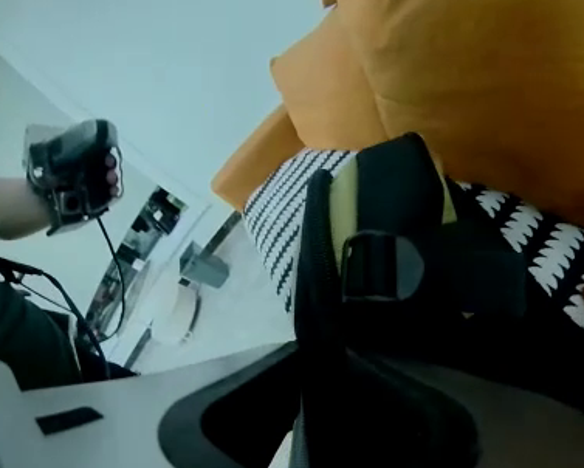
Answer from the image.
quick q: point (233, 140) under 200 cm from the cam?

yes

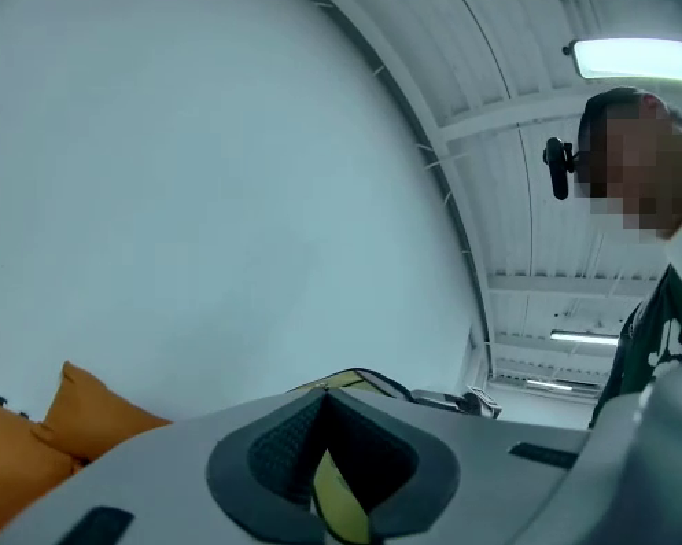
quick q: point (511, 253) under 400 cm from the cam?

yes

